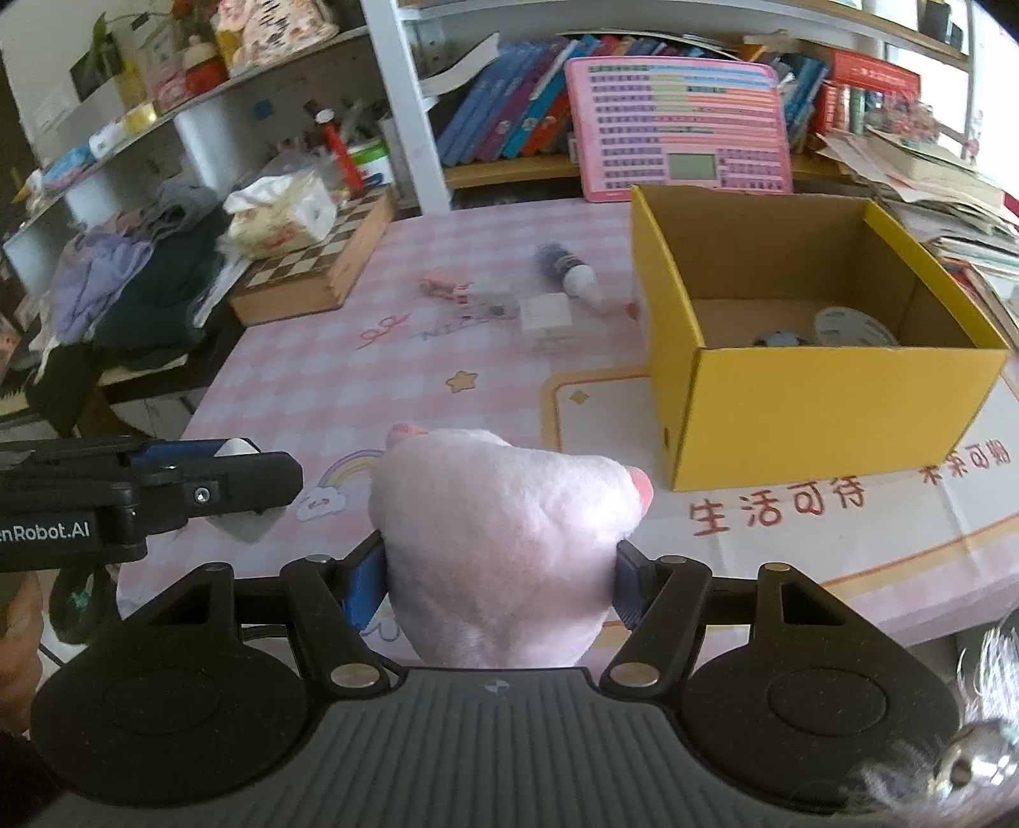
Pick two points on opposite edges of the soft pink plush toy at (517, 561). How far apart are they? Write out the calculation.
Physical size: about 6.1 cm
Edge pixels: (376, 529), (613, 583)
Apparent size = sqrt((613 - 376)^2 + (583 - 529)^2) = 243 px
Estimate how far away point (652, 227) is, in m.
0.283
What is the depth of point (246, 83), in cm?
70.1
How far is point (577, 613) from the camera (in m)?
0.106
